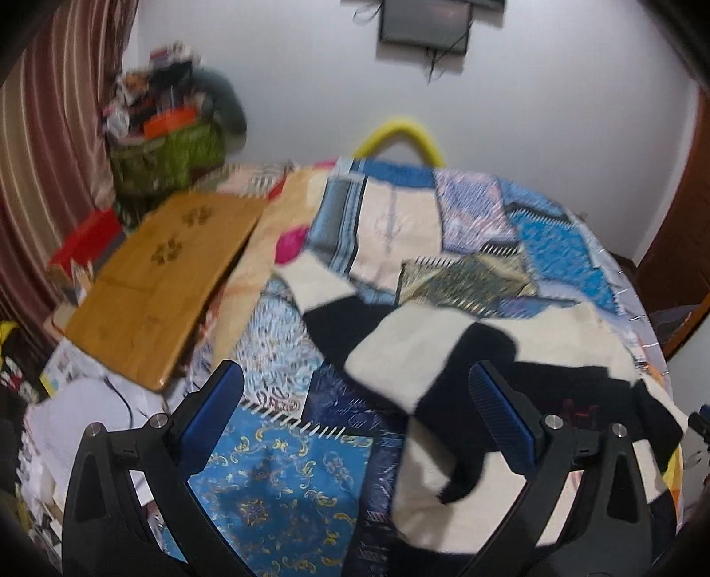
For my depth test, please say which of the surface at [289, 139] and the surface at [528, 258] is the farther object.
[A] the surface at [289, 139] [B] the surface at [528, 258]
[A]
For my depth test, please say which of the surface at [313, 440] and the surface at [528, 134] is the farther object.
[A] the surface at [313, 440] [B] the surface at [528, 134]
[B]
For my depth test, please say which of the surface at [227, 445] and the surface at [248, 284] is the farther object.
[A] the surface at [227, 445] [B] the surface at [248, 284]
[B]
